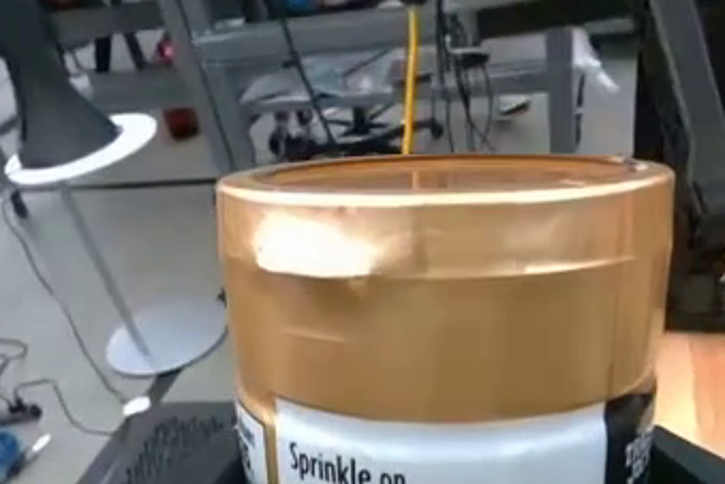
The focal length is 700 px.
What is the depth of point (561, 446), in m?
0.077
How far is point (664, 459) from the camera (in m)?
0.091
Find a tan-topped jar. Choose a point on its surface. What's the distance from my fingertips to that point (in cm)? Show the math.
Where the fingertips would meet: pixel (448, 463), depth ~ 11.0 cm
Tan-topped jar: pixel (433, 377), depth ~ 7.4 cm
Ahead = object depth - fingertip depth = 7.4 - 11.0 = -3.6 cm
Right of the fingertips ~ -0.5 cm
Down from the fingertips ~ -1.5 cm
Total distance = sqrt(ahead**2 + right**2 + down**2) = sqrt((-3.6)**2 + (-0.5)**2 + (-1.5)**2) = 3.9 cm
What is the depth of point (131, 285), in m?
2.543
